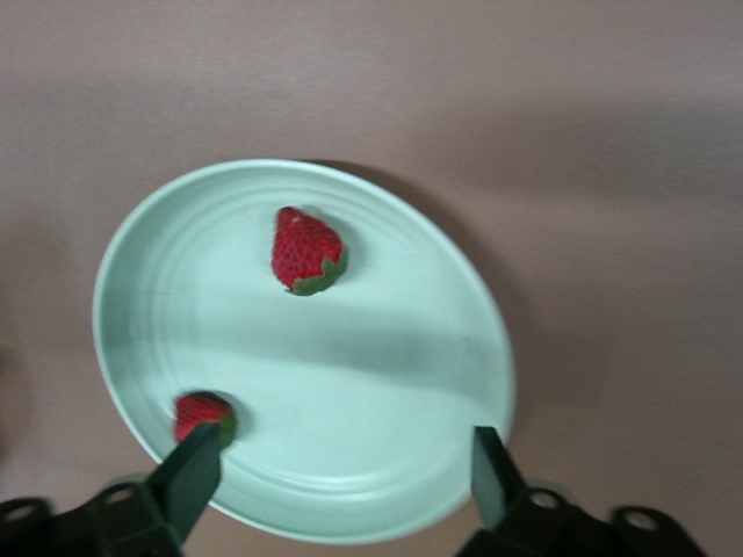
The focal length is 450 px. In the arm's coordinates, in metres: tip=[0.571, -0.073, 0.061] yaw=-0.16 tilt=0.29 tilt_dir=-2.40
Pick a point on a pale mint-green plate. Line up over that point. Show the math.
Pale mint-green plate: pixel (360, 383)
Where the gripper would land: (377, 370)
Gap right in the image ≈ -0.009 m
Gap up in the image ≈ -0.009 m
Image right, in the arm's axes = (cos(yaw), sin(yaw)) = (cos(-0.16), sin(-0.16)) = (0.987, -0.159)
Image up, in the arm's axes = (-sin(yaw), cos(yaw)) = (0.159, 0.987)
Move = gap right × image right + gap up × image up = -0.009 × (0.987, -0.159) + (-0.009) × (0.159, 0.987) = (-0.010, -0.007) m
Goal = tip + move = (0.571, -0.073) + (-0.010, -0.007) = (0.561, -0.080) m
Length of the move = √((-0.010)² + (-0.007)²) = 0.012 m
Lined up before moving (within 0.02 m)? 0.012 < 0.02, so yes
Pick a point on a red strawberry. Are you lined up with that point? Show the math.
Red strawberry: pixel (310, 254)
Where the gripper would land: (377, 370)
Gap right in the image ≈ -0.022 m
Gap up in the image ≈ 0.065 m
Image right, in the arm's axes = (cos(yaw), sin(yaw)) = (cos(-0.16), sin(-0.16)) = (0.987, -0.159)
Image up, in the arm's axes = (-sin(yaw), cos(yaw)) = (0.159, 0.987)
Move = gap right × image right + gap up × image up = -0.022 × (0.987, -0.159) + 0.065 × (0.159, 0.987) = (-0.011, 0.068) m
Goal = tip + move = (0.571, -0.073) + (-0.011, 0.068) = (0.560, -0.005) m
Length of the move = √((-0.011)² + 0.068²) = 0.069 m
Lined up (within 0.02 m)? 0.069 ≥ 0.02, so no
